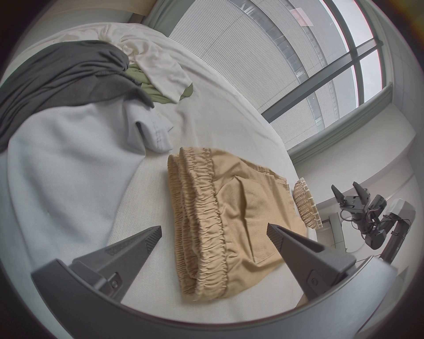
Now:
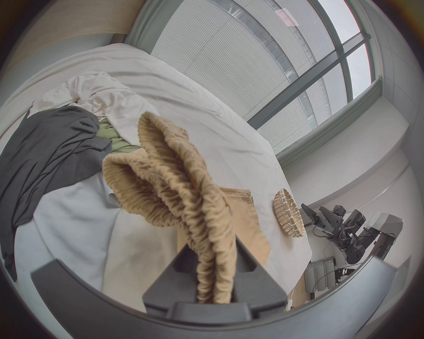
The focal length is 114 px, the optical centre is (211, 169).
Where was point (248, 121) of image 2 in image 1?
[261, 114]
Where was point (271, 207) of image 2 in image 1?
[292, 196]
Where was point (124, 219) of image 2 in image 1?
[149, 174]
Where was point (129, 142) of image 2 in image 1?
[160, 91]
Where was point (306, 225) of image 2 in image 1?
hidden
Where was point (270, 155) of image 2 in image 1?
[283, 148]
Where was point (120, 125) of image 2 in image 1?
[152, 72]
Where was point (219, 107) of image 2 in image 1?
[237, 94]
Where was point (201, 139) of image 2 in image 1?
[229, 113]
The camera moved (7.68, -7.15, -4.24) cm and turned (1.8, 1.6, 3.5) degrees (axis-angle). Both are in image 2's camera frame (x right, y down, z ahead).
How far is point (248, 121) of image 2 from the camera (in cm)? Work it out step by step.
Same point in image 1: (261, 114)
Lens distortion: too large to triangulate
Estimated depth ≈ 135.3 cm
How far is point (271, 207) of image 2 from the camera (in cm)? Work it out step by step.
Same point in image 1: (292, 196)
Lens distortion: too large to triangulate
Estimated depth ≈ 51.0 cm
